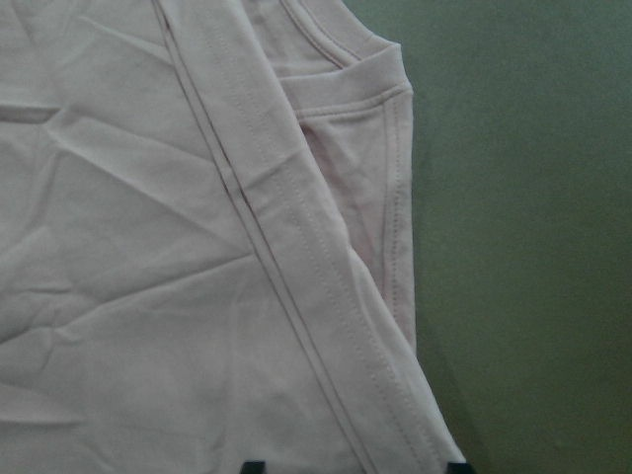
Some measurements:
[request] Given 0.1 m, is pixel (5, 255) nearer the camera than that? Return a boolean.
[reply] False
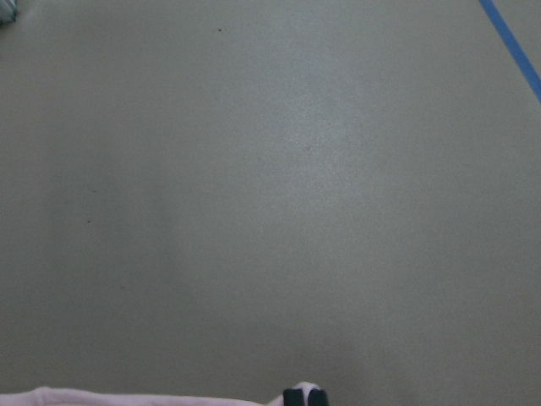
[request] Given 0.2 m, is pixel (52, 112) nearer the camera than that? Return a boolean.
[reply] False
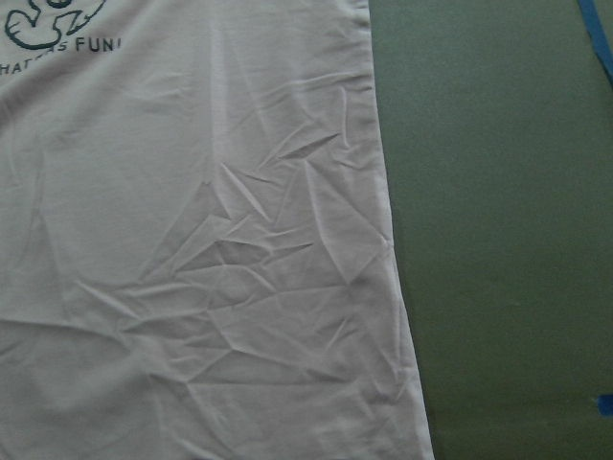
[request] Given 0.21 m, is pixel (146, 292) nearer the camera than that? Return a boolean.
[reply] False
